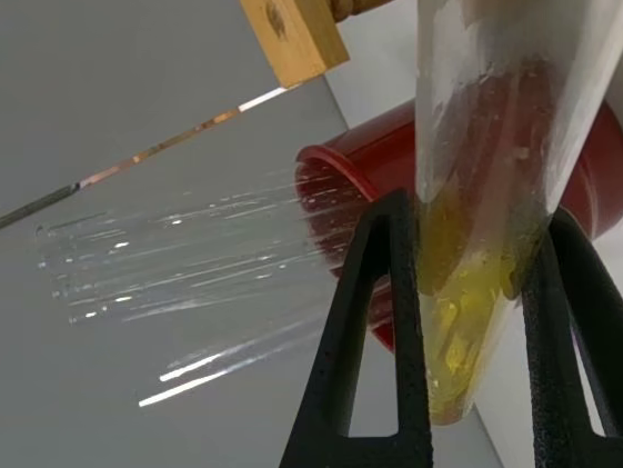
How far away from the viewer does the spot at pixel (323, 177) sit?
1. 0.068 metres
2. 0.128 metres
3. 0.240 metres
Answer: 3.
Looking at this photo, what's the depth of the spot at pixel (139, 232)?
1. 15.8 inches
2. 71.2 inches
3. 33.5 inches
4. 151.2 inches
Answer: 1.
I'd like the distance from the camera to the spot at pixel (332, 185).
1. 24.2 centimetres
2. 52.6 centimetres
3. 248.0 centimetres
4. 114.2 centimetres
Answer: 1.
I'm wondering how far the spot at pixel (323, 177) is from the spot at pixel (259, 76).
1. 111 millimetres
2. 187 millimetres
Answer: 2.
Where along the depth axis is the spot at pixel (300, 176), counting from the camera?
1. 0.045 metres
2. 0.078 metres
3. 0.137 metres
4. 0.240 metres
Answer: 4.
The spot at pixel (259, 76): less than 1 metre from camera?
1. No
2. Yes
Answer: 2.
